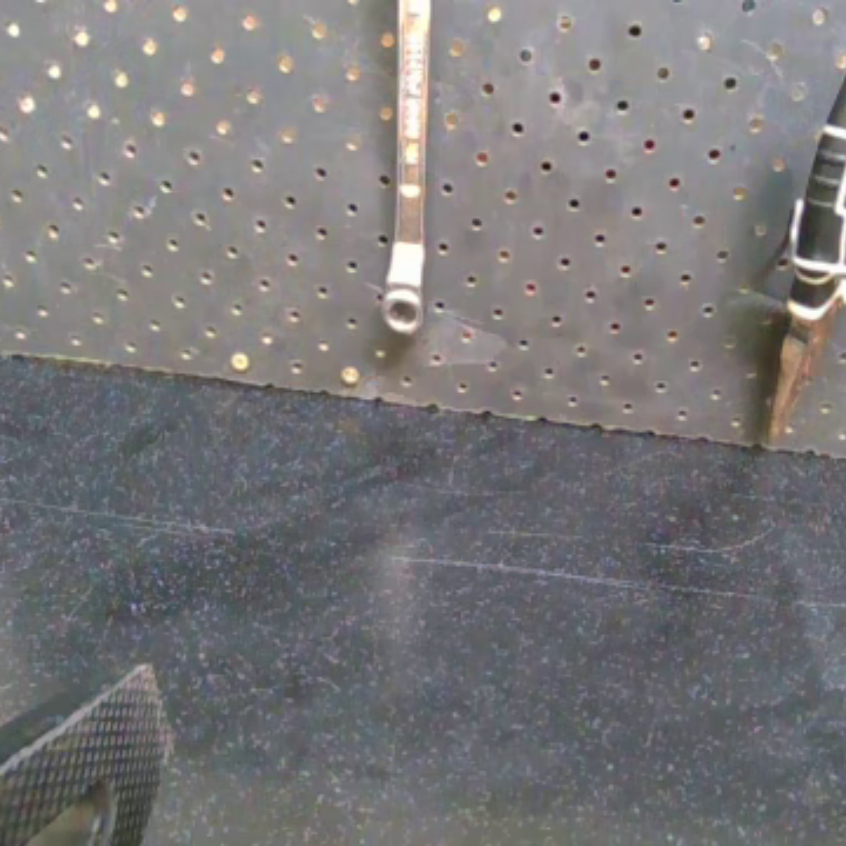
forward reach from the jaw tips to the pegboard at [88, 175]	0.244m
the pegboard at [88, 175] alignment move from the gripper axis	0.192m to the left, 0.027m up
